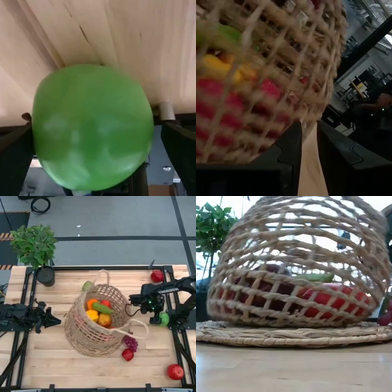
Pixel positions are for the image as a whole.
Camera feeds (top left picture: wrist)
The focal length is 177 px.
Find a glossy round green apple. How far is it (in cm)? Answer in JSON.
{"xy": [92, 126], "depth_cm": 8.8}
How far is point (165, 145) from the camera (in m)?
0.104
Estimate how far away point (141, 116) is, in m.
0.099
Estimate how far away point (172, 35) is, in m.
0.107
